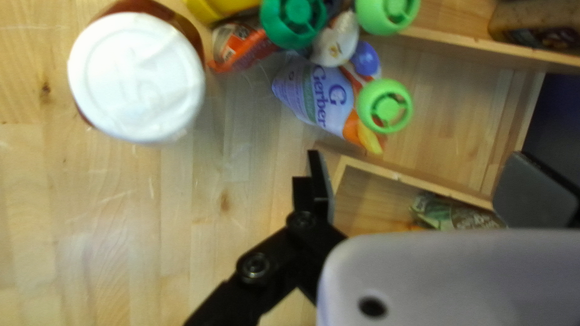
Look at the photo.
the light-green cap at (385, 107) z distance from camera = 18.0 centimeters
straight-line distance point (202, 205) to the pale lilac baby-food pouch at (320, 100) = 16.1 centimeters
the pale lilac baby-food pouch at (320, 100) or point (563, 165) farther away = point (563, 165)
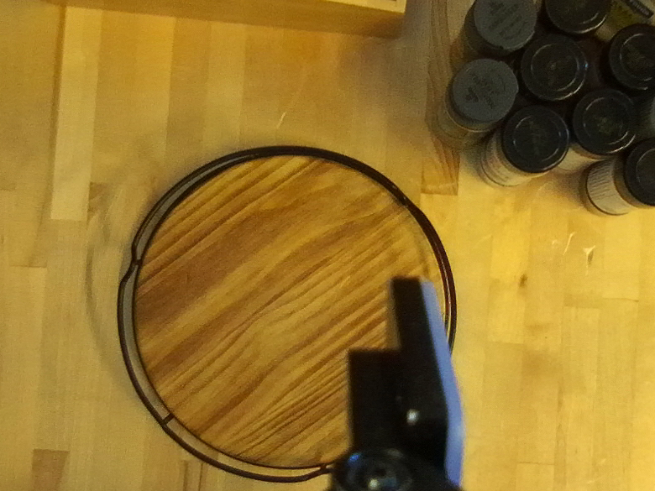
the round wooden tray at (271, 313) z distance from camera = 64.6 centimeters
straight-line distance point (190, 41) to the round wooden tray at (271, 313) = 21.9 centimeters
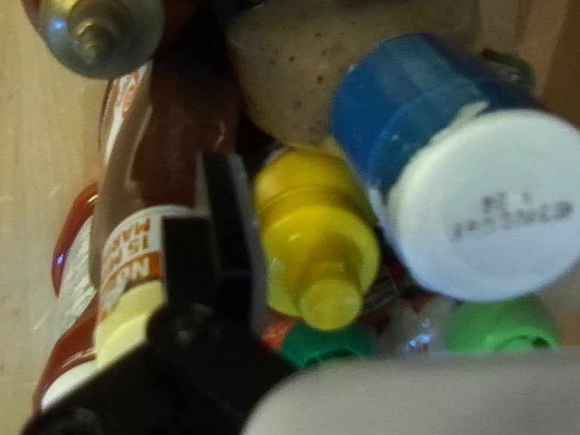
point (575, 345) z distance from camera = 47.1 centimeters
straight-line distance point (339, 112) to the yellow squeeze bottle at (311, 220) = 3.8 centimeters
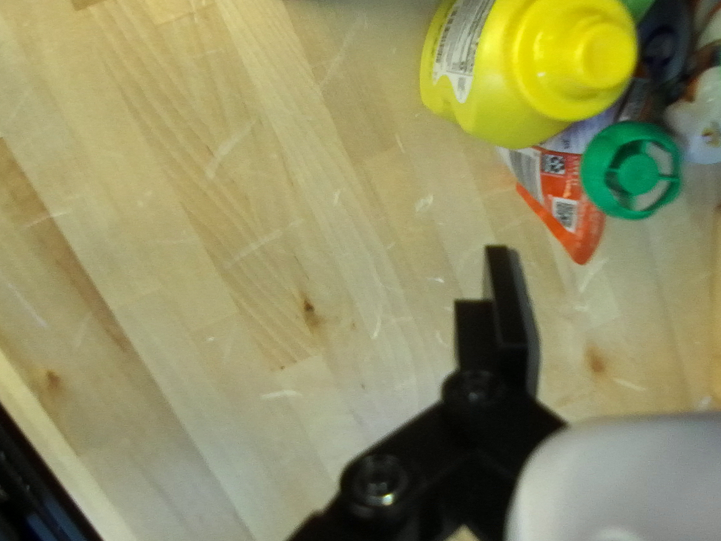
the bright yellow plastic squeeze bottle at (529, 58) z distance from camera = 18.7 centimeters
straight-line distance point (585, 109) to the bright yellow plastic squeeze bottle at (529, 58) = 2.4 centimeters
